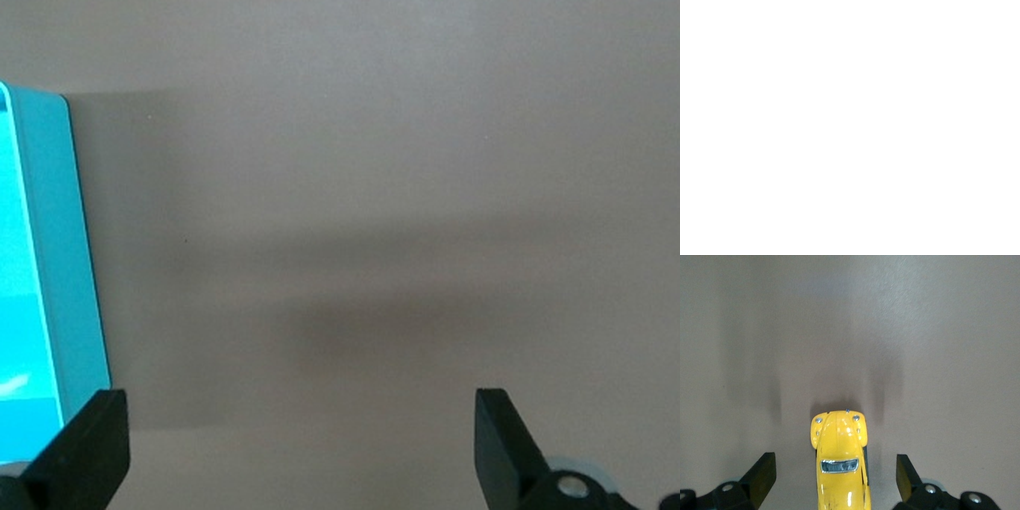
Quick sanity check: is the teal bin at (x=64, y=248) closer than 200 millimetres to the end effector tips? no
